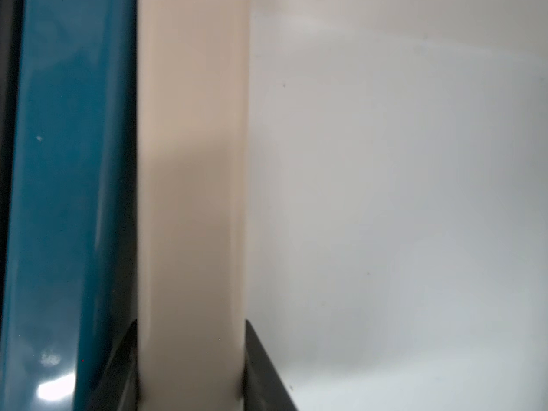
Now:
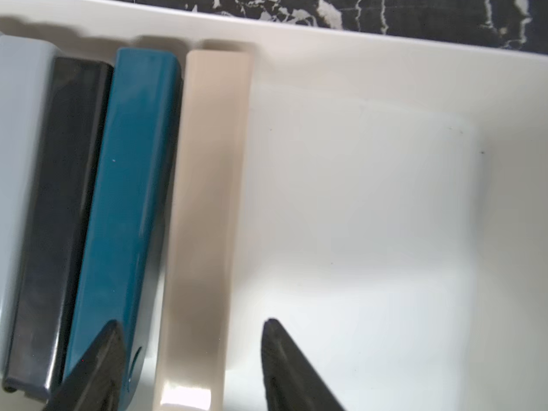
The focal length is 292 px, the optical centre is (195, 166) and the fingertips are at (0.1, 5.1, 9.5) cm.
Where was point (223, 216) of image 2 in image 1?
[219, 231]
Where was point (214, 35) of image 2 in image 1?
out of view
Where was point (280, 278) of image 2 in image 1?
[293, 294]
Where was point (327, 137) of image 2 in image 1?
[364, 99]
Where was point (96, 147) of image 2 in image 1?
[8, 109]
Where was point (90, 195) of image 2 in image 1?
[5, 195]
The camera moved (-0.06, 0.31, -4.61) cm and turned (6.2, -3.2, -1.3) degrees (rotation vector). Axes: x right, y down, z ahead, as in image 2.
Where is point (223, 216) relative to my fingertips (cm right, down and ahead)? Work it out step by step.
Same point in image 1: (219, 231)
Lens distortion: small
Corrected for the turn = (219, 231) rotated by (-6.2, 3.2, 1.3) degrees = (235, 266)
Disparity in y = 266 - 216 = 50 px
Pixels from centre = 266 - 166 = 100 px
Depth = (focal length * move down - pixels from centre * move ahead) / disparity = (292 * 0.31 - 100 * (-4.61)) / 50 = (90.52 - (-461)) / 50 = 551.52 / 50 = 11.0 cm
Right of the camera = (x - centre x) * depth / focal length = (223 - 195) * 11.0 / 292 = 1.1 cm
Down from the camera = (y - centre y) * depth / focal length = (216 - 166) * 11.0 / 292 = 1.9 cm
From the fingertips = (right, down, depth) - fingertips = (1.1, 1.9, 11.0) - (0.1, 5.1, 9.5) = (1.0, -3.2, 1.5) cm
Between the fingers? no
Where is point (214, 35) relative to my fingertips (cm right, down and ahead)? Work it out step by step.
Same point in image 1: out of view, so can't triangulate
Depth: about 12.0 cm
Right of the camera: about 0.8 cm
Down from the camera: about -5.0 cm
From the fingertips = (right, down, depth) - fingertips = (0.8, -5.0, 12.0) - (0.1, 5.1, 9.5) = (0.7, -10.1, 2.5) cm
Between the fingers? no
